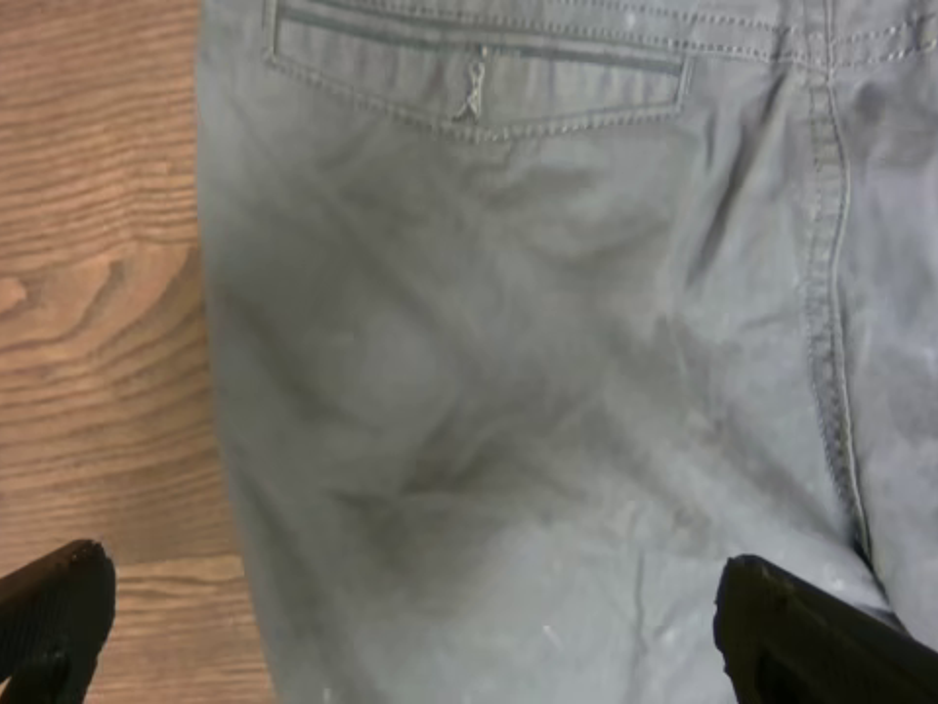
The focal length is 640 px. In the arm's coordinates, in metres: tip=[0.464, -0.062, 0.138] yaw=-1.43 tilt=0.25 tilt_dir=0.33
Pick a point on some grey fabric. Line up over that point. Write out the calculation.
Grey fabric: at (622, 241)
Going straight down, the gripper lands at: (434, 362)
Gap right in the image ≈ 0.065 m
Gap up in the image ≈ 0.045 m
Image right, in the arm's axes = (cos(yaw), sin(yaw)) = (cos(-1.43), sin(-1.43)) = (0.140, -0.990)
Image up, in the arm's axes = (-sin(yaw), cos(yaw)) = (0.990, 0.140)
Move = gap right × image right + gap up × image up = 0.065 × (0.140, -0.990) + 0.045 × (0.990, 0.140) = (0.054, -0.058) m
Goal = tip + move = (0.464, -0.062) + (0.054, -0.058) = (0.518, -0.120) m
Length of the move = √(0.054² + (-0.058)²) = 0.079 m
Lined up already (within 0.02 m)? 0.079 ≥ 0.02, so no
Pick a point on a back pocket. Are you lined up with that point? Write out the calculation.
Back pocket: at (475, 81)
Going straight down, the gripper lands at: (434, 362)
Gap right in the image ≈ 0.013 m
Gap up in the image ≈ 0.097 m
Image right, in the arm's axes = (cos(yaw), sin(yaw)) = (cos(-1.43), sin(-1.43)) = (0.140, -0.990)
Image up, in the arm's axes = (-sin(yaw), cos(yaw)) = (0.990, 0.140)
Move = gap right × image right + gap up × image up = 0.013 × (0.140, -0.990) + 0.097 × (0.990, 0.140) = (0.098, 0.001) m
Goal = tip + move = (0.464, -0.062) + (0.098, 0.001) = (0.562, -0.061) m
Length of the move = √(0.098² + 0.001²) = 0.098 m
Lined up (within 0.02 m)? 0.098 ≥ 0.02, so no
